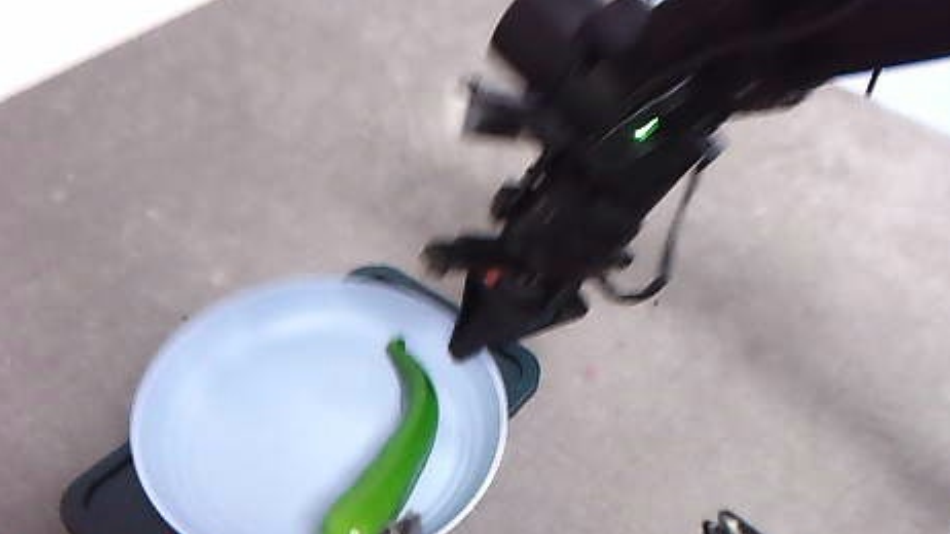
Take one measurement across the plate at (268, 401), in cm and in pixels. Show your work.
Real size ≈ 21.1 cm
Edges: (137, 467), (500, 376)
Size in pixels = √((500 - 137)² + (467 - 376)²) = 374 px
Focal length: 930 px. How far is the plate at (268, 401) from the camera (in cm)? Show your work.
Depth = focal length · real size / size in pixels = 930 · 21.1 / 374 = 52.5 cm
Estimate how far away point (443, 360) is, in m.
0.606
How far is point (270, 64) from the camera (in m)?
0.834
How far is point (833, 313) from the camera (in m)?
0.712
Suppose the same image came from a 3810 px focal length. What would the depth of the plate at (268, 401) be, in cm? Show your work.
Depth = focal length · real size / size in pixels = 3810 · 21.1 / 374 = 214.9 cm
